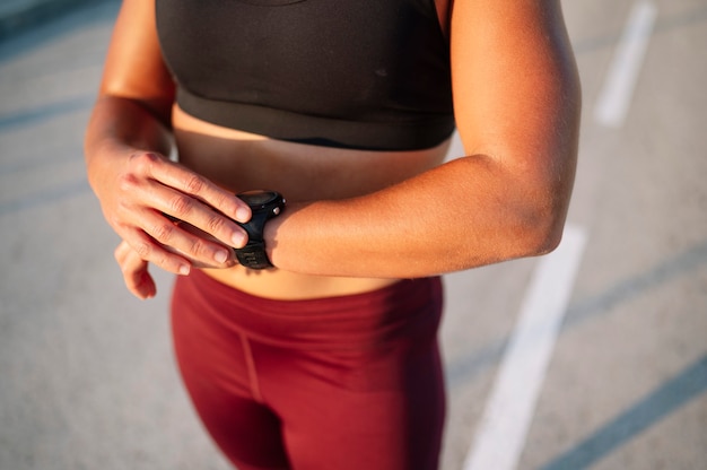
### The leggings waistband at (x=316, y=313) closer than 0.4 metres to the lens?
no

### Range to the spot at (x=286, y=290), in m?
0.887 metres

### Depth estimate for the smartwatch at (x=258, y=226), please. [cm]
75.7 centimetres

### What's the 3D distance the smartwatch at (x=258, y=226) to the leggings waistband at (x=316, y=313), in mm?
151 millimetres

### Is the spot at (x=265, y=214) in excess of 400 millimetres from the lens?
yes

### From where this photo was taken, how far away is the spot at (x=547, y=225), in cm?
72.5 centimetres

